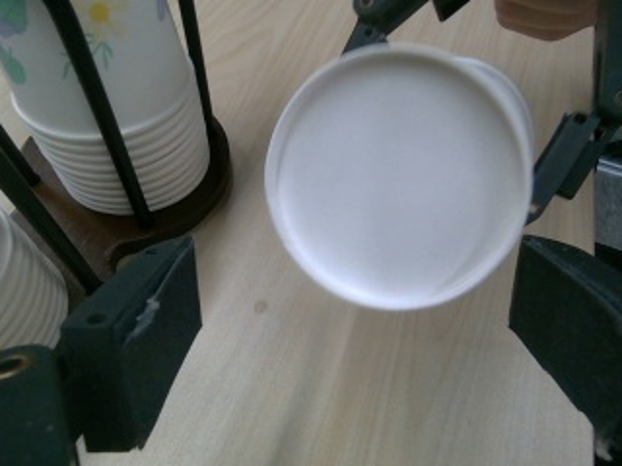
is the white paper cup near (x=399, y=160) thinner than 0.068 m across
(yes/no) Yes.
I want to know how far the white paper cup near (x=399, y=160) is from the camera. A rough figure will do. 9 cm.
